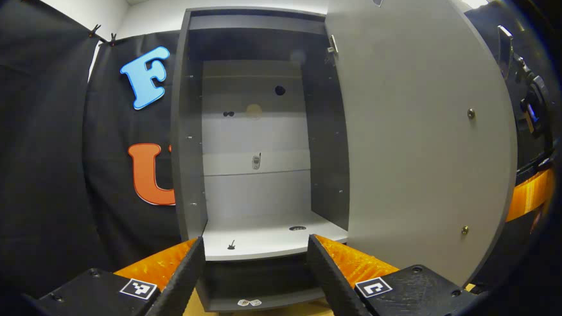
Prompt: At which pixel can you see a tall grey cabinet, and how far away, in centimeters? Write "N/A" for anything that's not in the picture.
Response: (263, 128), 65.8 centimeters

